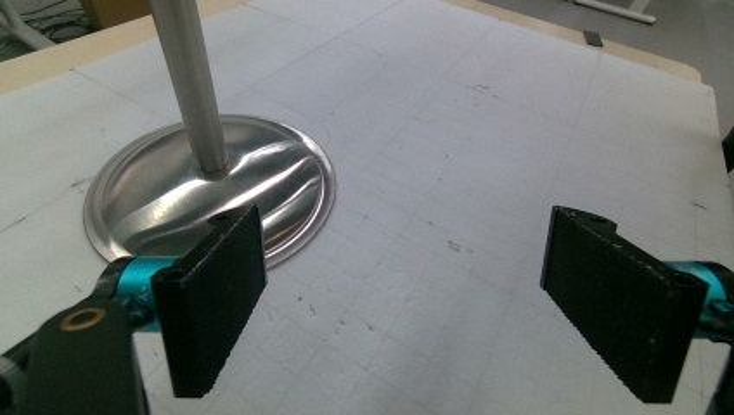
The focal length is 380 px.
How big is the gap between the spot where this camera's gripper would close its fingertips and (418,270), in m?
0.105

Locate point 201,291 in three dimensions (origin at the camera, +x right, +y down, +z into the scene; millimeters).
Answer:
(-31, 16, 71)

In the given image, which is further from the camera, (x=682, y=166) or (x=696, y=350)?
(x=682, y=166)

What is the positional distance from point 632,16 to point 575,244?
267.4 centimetres

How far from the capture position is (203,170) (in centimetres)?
22.2

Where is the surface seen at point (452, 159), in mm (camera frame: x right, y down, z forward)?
(64, -36, 282)

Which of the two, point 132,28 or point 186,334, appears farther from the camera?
point 132,28

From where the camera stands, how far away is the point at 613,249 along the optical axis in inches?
2.95

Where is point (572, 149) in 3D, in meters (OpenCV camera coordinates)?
(0.168, -0.048, 0.307)

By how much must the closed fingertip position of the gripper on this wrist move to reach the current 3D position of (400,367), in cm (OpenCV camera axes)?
(0.6, 6.7, 6.2)

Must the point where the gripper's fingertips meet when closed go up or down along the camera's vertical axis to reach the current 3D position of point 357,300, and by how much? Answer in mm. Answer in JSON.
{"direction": "down", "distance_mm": 41}

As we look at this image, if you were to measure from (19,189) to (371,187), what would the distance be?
0.697 ft

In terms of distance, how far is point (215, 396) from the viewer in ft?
0.521

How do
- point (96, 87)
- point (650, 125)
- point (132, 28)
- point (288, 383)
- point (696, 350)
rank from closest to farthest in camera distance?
point (288, 383)
point (696, 350)
point (96, 87)
point (650, 125)
point (132, 28)

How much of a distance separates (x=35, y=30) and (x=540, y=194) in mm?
2050

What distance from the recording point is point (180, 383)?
69 millimetres

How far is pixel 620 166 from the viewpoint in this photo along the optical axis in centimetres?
29.8

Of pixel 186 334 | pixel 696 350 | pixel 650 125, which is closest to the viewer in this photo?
pixel 186 334

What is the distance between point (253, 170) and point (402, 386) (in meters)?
0.155

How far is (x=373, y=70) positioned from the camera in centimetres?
36.1

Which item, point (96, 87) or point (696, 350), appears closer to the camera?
point (696, 350)

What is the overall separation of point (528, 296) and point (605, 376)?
0.163 ft

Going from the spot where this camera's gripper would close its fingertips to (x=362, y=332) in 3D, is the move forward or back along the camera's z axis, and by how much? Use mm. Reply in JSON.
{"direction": "forward", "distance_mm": 71}

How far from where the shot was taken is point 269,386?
164 millimetres

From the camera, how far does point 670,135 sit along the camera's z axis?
33.7 cm

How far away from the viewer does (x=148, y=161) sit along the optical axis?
235 millimetres

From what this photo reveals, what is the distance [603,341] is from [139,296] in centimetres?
9.6
